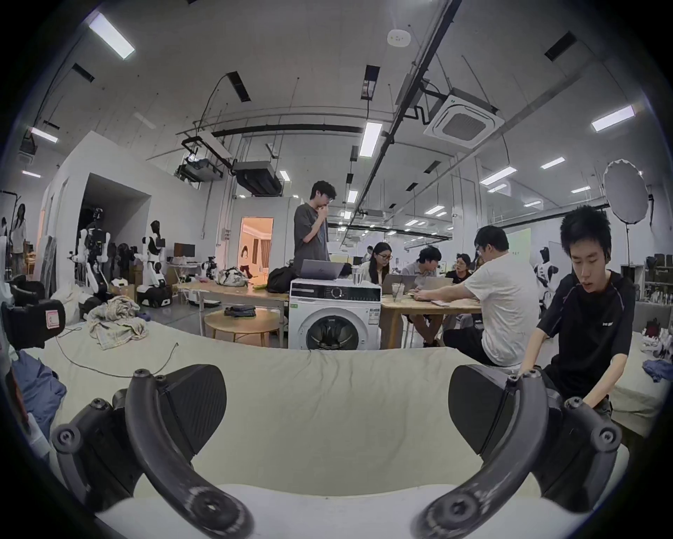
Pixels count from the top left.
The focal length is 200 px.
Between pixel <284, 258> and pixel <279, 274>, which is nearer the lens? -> pixel <279, 274>
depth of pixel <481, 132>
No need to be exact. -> approx. 2.1 meters
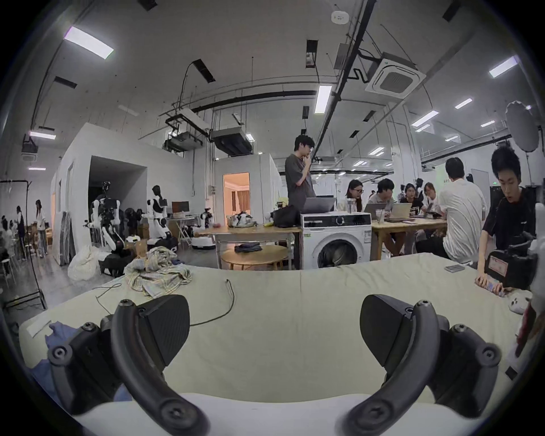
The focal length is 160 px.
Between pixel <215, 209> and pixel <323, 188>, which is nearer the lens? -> pixel <215, 209>
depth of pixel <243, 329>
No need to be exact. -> approx. 0.4 meters
